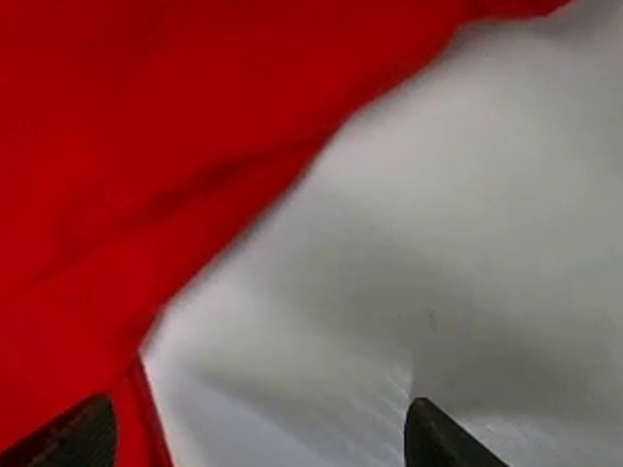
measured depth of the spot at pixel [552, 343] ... 14.1 centimetres
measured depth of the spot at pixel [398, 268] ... 14.4 centimetres
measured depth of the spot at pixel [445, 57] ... 12.8 centimetres
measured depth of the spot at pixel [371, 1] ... 12.6 centimetres
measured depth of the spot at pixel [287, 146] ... 13.7 centimetres
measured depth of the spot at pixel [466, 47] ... 12.7 centimetres
